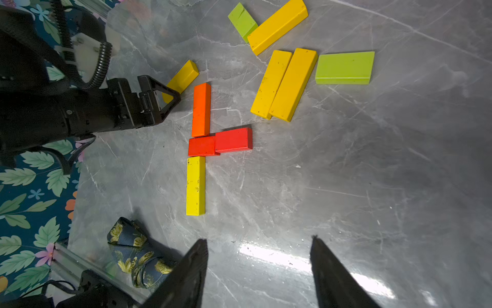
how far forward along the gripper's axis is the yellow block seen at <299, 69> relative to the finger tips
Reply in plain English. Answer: Around 18.5 centimeters forward.
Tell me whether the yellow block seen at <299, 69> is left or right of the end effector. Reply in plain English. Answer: Right.
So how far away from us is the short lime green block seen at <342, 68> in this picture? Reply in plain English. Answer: I'd estimate 20.4 centimeters.
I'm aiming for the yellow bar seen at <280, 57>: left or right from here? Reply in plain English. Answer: The answer is right.
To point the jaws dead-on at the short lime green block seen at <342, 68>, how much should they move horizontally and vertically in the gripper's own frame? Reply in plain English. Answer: Just 10.5 centimeters to the right and 7.7 centimeters up.
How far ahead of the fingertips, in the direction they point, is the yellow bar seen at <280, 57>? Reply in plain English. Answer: Around 20.9 centimeters forward.
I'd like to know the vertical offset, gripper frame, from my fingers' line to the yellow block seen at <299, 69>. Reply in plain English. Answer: Target offset 7.5 centimeters up.
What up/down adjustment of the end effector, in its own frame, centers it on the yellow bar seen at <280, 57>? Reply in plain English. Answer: The gripper's vertical error to the yellow bar seen at <280, 57>, expressed in its own frame, is 8.9 centimeters up.
